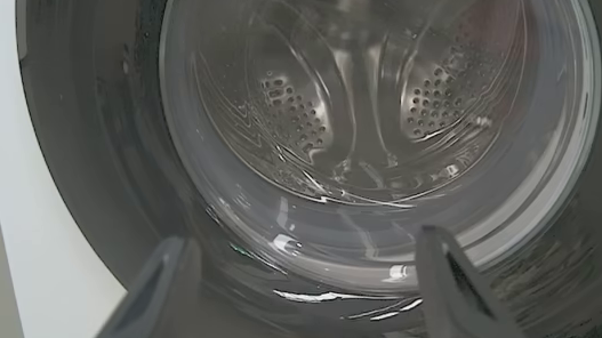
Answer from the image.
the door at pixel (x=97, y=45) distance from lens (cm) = 37.7
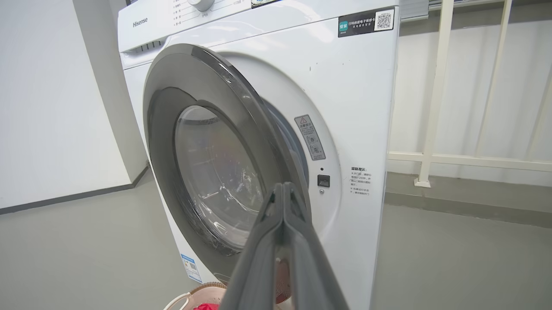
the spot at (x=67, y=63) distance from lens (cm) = 120.2
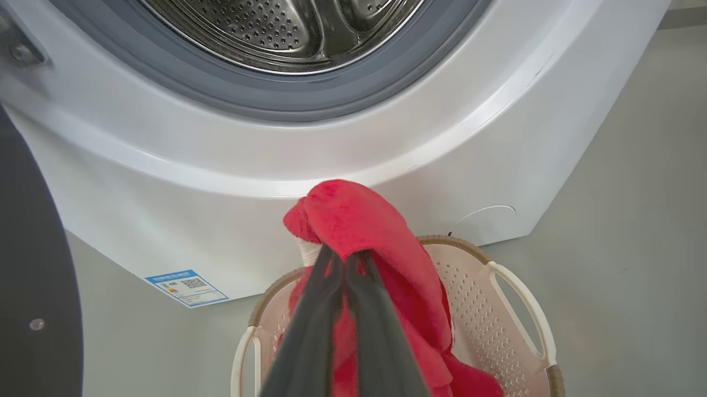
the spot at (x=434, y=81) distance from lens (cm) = 23.9
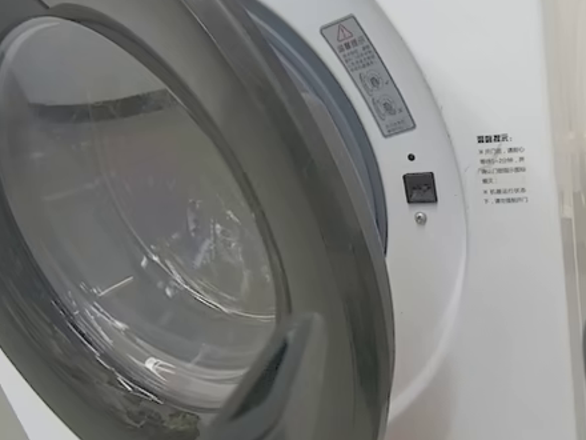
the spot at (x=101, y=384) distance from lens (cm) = 59.5
